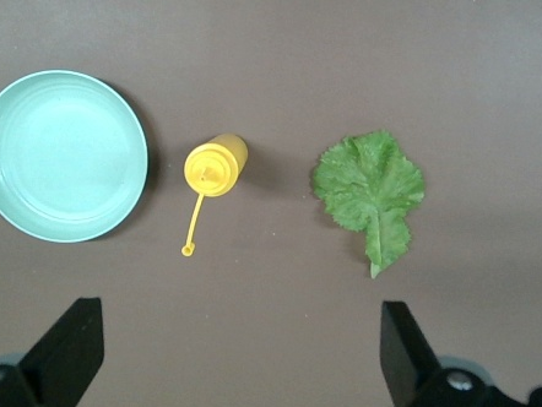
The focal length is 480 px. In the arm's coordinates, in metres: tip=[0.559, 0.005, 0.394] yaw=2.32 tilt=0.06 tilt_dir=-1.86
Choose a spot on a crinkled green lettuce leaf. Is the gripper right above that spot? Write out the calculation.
Crinkled green lettuce leaf: pixel (372, 188)
Going straight down, the gripper lands at: (275, 167)
Gap right in the image ≈ 0.112 m
Gap up in the image ≈ -0.025 m
Image right, in the arm's axes = (cos(yaw), sin(yaw)) = (cos(2.32), sin(2.32)) = (-0.681, 0.732)
Image up, in the arm's axes = (-sin(yaw), cos(yaw)) = (-0.732, -0.681)
Move = gap right · image right + gap up · image up = 0.112 · (-0.681, 0.732) + (-0.025) · (-0.732, -0.681) = (-0.058, 0.099) m
Goal = tip + move = (0.559, 0.005) + (-0.058, 0.099) = (0.501, 0.104) m
Distance to move = √((-0.058)² + 0.099²) = 0.115 m
Lined up (within 0.02 m)? 0.115 ≥ 0.02, so no
